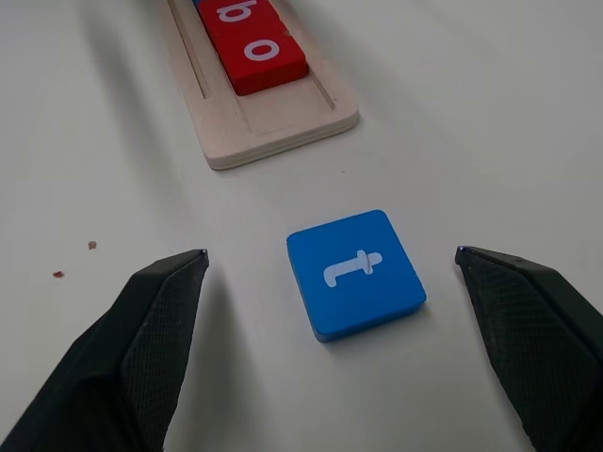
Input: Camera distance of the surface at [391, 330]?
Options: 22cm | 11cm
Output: 11cm
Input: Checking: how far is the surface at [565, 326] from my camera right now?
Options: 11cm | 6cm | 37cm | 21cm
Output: 6cm
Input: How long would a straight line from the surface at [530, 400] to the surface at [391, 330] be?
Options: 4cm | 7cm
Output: 4cm
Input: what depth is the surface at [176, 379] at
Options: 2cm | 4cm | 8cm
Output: 8cm
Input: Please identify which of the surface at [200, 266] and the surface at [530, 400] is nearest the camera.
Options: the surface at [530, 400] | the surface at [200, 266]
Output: the surface at [530, 400]
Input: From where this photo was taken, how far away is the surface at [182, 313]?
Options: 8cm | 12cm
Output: 8cm
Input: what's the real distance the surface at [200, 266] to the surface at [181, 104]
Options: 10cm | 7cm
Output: 10cm
